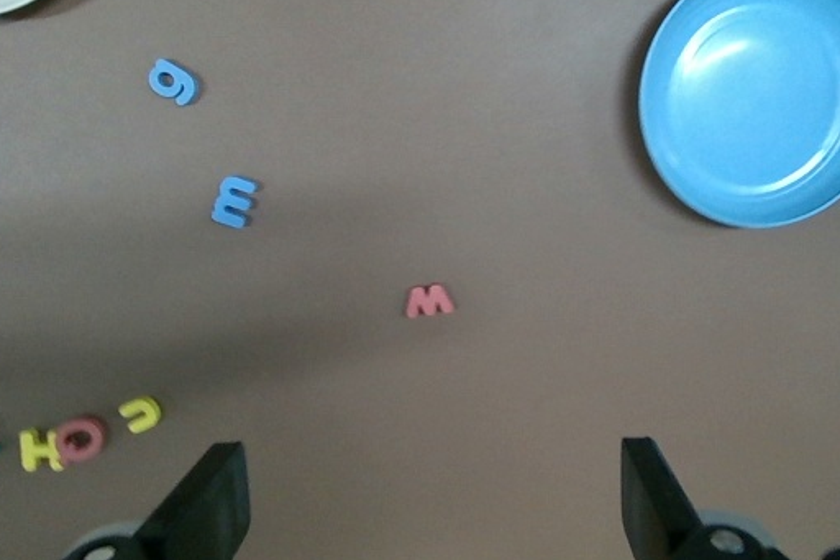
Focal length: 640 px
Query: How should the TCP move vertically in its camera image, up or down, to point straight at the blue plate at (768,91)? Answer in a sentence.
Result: To point straight at the blue plate, the robot's hand shifts in its camera picture up.
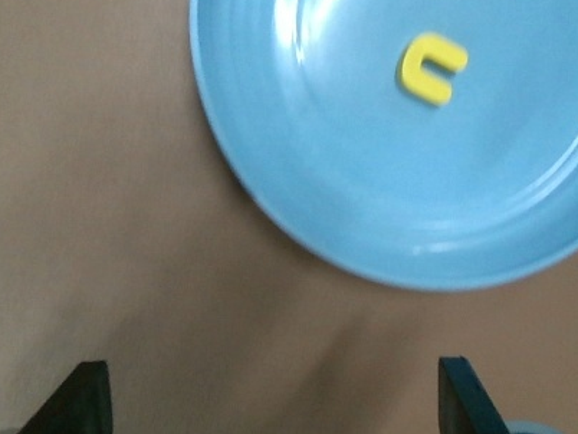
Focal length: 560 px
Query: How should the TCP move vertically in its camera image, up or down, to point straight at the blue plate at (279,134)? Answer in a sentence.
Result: To point straight at the blue plate, the robot's hand shifts in its camera picture up.
